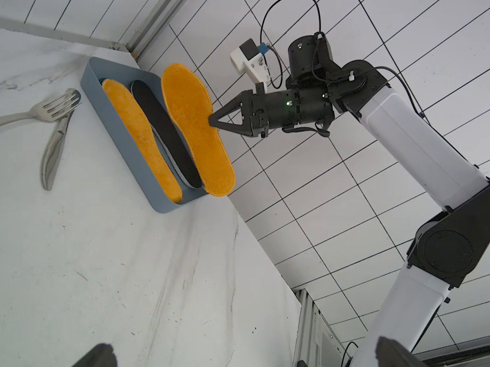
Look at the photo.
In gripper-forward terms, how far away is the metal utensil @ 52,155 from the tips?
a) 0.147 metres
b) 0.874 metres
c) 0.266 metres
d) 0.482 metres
c
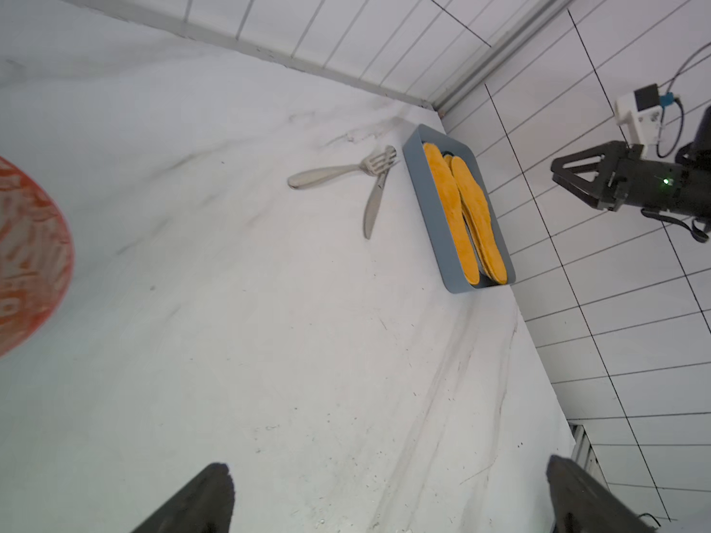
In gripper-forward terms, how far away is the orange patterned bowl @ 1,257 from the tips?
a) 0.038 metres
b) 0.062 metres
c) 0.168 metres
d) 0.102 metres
d
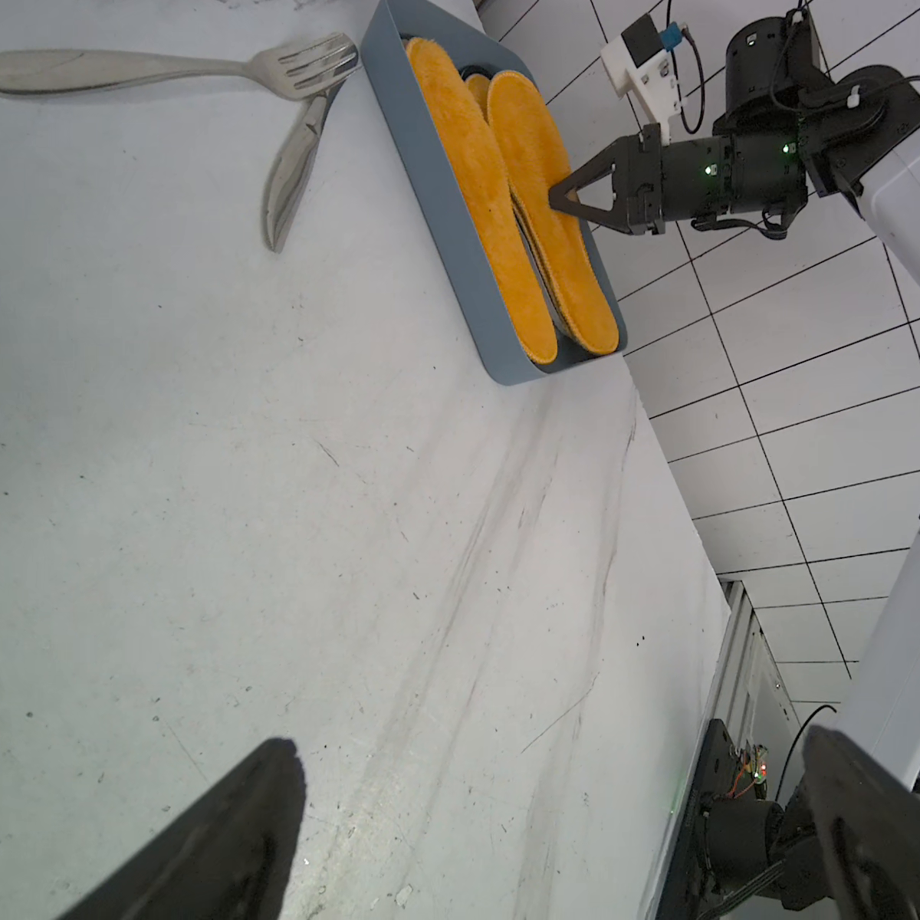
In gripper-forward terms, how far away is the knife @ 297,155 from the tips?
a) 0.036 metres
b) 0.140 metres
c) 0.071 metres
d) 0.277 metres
d
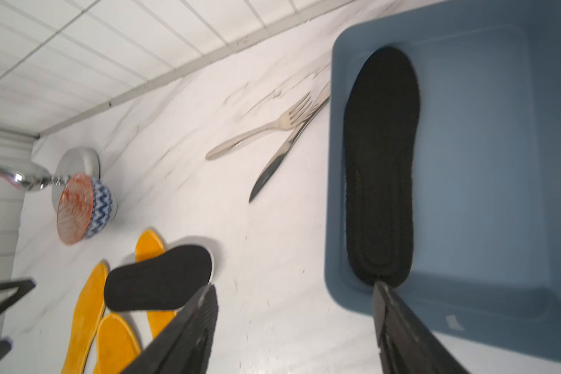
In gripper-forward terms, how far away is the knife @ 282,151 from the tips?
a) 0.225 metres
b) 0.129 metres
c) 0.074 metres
a
